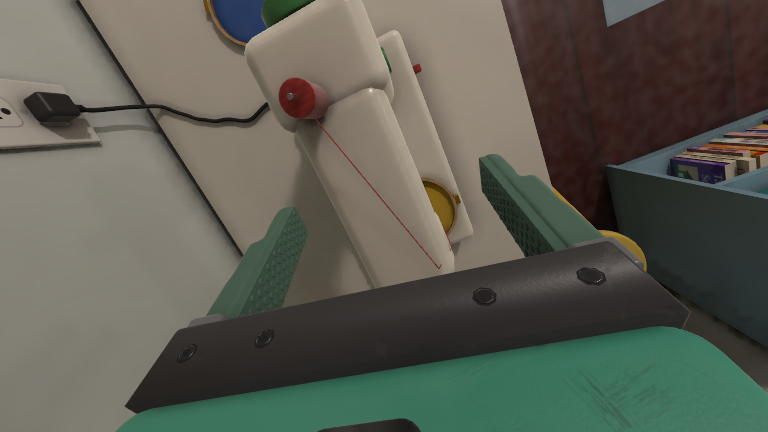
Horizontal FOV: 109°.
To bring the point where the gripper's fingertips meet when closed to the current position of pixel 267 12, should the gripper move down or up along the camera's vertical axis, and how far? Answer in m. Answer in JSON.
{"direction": "up", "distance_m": 0.153}

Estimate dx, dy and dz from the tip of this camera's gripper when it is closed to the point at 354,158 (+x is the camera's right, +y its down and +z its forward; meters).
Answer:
(-0.027, -0.039, 0.082)

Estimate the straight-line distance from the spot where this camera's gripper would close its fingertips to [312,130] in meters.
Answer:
0.115

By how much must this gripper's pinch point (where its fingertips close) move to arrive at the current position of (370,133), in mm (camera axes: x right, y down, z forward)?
(-13, -58, 74)

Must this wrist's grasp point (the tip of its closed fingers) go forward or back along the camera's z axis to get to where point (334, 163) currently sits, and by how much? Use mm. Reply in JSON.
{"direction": "forward", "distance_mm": 84}

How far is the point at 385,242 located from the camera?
256mm

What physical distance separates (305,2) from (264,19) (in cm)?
4.3

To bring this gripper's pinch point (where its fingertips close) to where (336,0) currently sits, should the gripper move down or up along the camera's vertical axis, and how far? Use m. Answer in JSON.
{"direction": "up", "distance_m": 0.146}

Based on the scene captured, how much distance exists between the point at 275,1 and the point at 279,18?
11 millimetres

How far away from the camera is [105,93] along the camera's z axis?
41.5cm

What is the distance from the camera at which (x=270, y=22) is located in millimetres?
225

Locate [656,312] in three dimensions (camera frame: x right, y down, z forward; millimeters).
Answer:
(45, 16, 46)

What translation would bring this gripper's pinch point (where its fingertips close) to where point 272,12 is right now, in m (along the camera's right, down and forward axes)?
(-0.089, -0.150, 0.066)

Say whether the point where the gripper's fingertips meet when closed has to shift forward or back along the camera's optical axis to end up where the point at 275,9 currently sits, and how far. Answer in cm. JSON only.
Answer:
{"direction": "forward", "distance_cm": 6.3}

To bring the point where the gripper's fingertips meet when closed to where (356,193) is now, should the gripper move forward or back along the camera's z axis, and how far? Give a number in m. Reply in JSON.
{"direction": "forward", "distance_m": 0.091}

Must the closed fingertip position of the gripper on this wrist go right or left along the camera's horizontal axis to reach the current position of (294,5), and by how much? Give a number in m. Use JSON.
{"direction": "left", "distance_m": 0.070}

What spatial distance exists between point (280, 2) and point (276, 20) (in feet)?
0.042

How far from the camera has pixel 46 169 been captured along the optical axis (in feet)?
1.035

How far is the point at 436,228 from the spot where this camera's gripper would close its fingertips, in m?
0.116

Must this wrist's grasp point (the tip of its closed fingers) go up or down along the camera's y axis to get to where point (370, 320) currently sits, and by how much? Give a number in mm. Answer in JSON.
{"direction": "down", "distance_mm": 33}
